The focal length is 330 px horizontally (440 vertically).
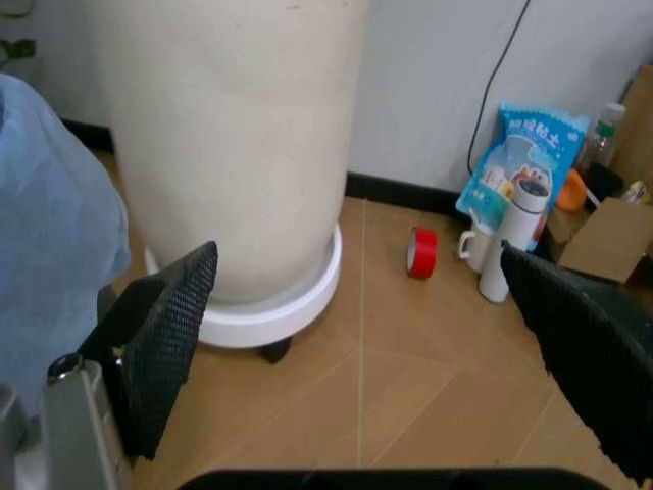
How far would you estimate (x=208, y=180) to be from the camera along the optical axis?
44.9cm

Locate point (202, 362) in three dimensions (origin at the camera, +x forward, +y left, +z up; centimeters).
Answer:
(64.2, 23.0, -16.7)

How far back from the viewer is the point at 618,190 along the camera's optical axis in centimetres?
78.2

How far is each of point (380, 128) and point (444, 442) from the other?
0.64 meters

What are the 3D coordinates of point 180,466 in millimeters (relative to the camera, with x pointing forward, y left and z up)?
(527, 225, -261)

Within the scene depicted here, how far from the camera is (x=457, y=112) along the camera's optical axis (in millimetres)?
919

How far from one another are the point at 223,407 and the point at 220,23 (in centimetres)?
46.5

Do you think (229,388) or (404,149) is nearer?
(229,388)

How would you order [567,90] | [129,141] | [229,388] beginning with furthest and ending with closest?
[567,90]
[229,388]
[129,141]

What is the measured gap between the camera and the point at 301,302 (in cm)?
61.7

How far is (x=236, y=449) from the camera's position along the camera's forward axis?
1.808 feet

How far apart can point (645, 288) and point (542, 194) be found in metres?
0.49

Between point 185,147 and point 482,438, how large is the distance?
617 mm

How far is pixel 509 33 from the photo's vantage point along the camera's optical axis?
2.702 feet

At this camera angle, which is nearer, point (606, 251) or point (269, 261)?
point (269, 261)

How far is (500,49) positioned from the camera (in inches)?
33.15

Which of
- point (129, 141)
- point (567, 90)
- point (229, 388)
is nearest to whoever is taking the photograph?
point (129, 141)

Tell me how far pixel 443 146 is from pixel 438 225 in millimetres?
175

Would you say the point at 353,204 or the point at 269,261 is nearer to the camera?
the point at 269,261

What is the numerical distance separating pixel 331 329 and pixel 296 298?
144mm

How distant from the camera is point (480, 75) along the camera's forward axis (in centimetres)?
87.2

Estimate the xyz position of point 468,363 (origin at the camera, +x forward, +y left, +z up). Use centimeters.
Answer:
(70.3, -31.3, -18.5)

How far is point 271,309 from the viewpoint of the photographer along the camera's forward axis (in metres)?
0.60
